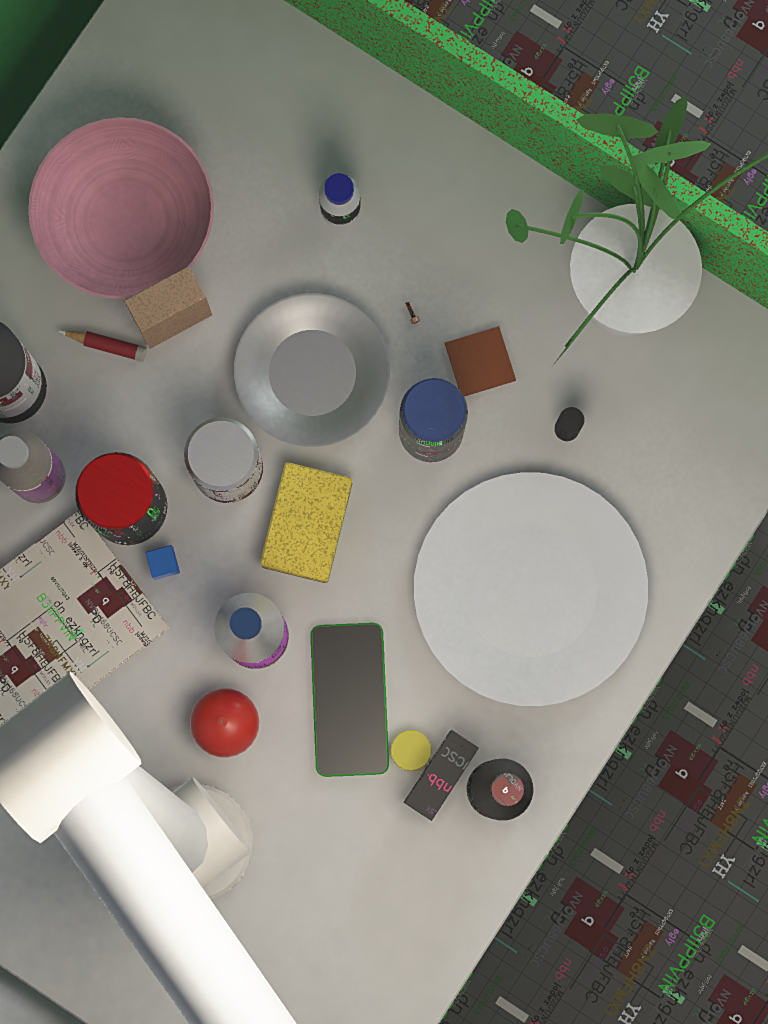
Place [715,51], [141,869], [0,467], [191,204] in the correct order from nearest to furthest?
[141,869] < [0,467] < [191,204] < [715,51]

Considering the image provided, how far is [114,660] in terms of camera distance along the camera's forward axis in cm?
242.8

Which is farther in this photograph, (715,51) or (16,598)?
(715,51)

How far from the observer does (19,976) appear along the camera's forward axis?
241.1 centimetres

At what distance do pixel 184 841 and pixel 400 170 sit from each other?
30.92 inches

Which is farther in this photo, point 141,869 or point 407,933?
point 407,933

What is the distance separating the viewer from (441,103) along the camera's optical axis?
2518mm

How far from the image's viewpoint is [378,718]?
95.82 inches

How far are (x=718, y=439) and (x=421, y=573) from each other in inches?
13.49

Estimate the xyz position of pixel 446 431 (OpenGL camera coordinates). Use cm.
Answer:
(6.1, 7.9, -233.0)

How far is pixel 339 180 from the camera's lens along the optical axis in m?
2.418

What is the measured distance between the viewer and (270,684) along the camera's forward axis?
244.6cm

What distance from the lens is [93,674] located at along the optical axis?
7.961 ft

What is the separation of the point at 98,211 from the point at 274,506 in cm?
36.9

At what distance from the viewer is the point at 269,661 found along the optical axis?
238.2 centimetres

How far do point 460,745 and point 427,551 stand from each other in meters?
0.209

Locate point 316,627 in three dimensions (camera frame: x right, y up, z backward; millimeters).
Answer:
(-70, -119, -2445)
